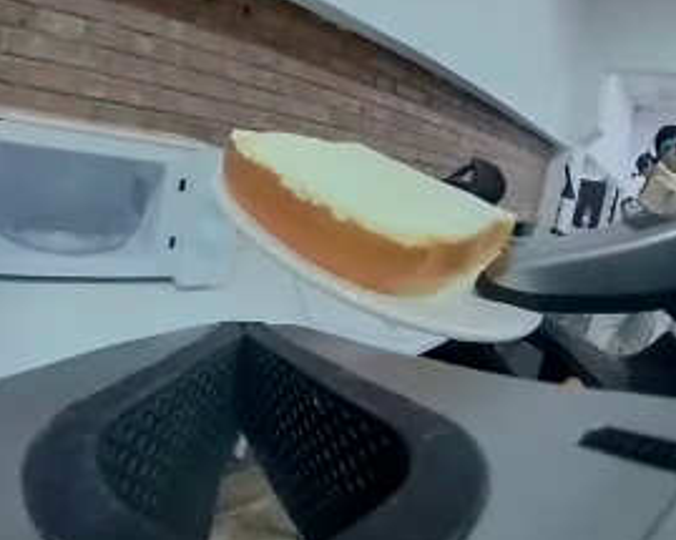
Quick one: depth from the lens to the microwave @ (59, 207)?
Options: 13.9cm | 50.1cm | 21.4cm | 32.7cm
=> 50.1cm
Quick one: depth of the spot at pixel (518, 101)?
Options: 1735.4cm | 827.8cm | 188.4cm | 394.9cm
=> 188.4cm
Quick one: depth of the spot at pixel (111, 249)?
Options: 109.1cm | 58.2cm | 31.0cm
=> 58.2cm
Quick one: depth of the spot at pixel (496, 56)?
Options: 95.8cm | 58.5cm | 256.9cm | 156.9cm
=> 156.9cm
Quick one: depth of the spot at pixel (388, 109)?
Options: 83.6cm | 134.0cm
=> 134.0cm
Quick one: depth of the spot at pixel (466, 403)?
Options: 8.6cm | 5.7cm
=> 8.6cm
